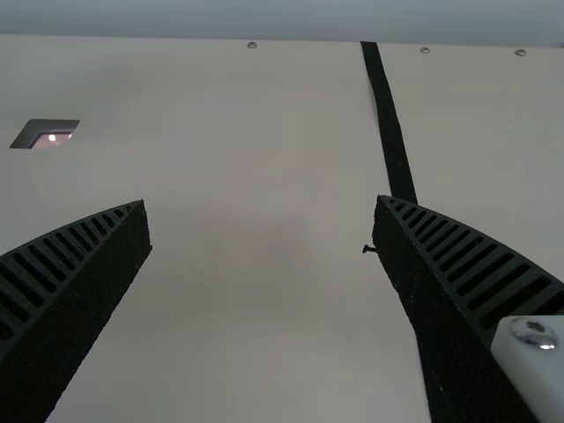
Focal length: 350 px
Q: Which one is more in the foreground, the point at (320, 55) or the point at (21, 223)?
A: the point at (21, 223)
Q: Calculate the distance from the point at (69, 147) to the black strip located at (392, 132).
A: 36.7 centimetres
Q: What is the direct line distance between the point at (21, 223) and the point at (402, 156)?
A: 38.6 centimetres
Q: What depth does the camera see the black strip located at (392, 132) at?
A: 40.1 centimetres
Q: What's the spatial distance between the point at (320, 55) and the point at (25, 223)?
A: 42.1 centimetres
Q: What's the camera's distance to the point at (25, 223)?
A: 32.1 centimetres
Q: Estimate depth: the point at (69, 147).
A: 38.3 centimetres
